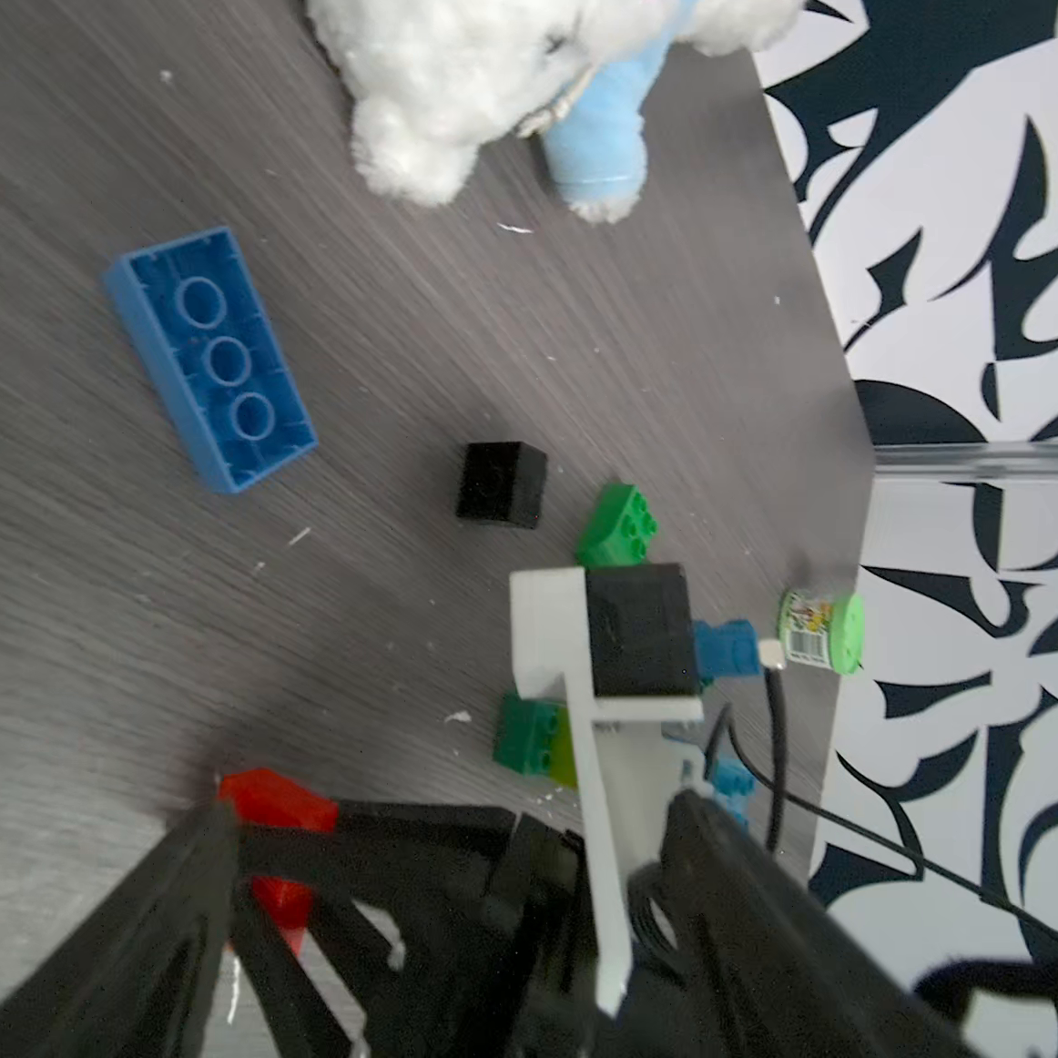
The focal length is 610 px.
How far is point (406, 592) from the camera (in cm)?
24.8
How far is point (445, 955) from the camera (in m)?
0.132
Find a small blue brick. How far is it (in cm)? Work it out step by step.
Pixel: (182, 289)
Edge pixels: (155, 385), (272, 331)
Apparent span = √((272 − 155)² + (385 − 331)²) = 129 px
Actual span ≈ 3.6 cm
Depth = focal length × actual span ÷ apparent span = 610 × 3.6 ÷ 129 = 17.0 cm
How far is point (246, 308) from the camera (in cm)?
17.7
